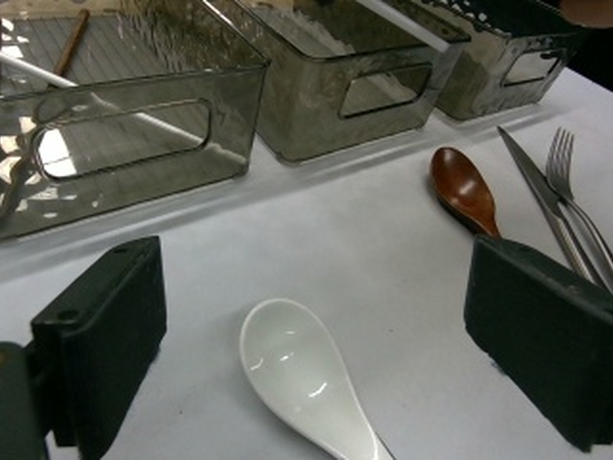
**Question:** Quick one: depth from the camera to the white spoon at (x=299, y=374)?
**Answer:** It's roughly 17.4 centimeters from the lens.

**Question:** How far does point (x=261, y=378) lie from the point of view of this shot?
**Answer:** Roughly 16.5 centimeters.

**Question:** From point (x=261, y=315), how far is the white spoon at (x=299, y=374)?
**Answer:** roughly 2.9 centimeters

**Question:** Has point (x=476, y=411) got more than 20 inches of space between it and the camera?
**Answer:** Nope

